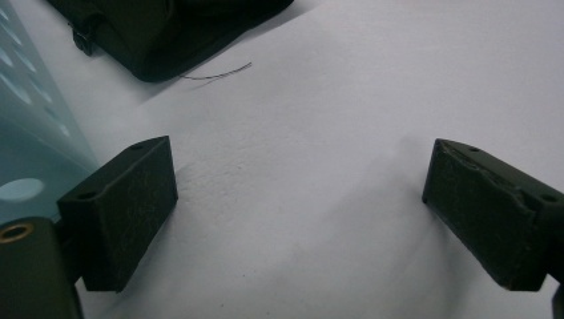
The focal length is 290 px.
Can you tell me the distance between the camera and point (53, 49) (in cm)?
12.6

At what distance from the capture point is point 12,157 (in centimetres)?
6.9

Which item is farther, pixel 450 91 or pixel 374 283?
pixel 450 91

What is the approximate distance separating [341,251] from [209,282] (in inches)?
1.67

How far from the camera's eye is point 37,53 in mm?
123

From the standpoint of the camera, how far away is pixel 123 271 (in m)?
0.064

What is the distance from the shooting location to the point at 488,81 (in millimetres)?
124

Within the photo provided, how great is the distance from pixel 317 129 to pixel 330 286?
56 millimetres

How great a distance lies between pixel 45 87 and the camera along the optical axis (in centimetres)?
10.2

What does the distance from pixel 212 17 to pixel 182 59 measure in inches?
0.87

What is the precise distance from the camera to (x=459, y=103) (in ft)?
0.391

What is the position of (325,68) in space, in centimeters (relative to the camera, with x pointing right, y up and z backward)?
(1.9, 3.9, -12.5)

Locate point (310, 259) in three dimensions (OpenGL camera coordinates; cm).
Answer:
(0.9, -3.2, -9.2)

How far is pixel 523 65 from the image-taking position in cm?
12.9

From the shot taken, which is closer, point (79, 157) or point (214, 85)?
point (79, 157)

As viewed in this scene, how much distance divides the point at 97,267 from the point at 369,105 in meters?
0.104

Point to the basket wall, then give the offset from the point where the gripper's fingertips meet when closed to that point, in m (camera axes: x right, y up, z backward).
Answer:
[27,133], offset (-0.065, 0.002, 0.040)

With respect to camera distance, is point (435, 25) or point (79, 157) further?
point (435, 25)
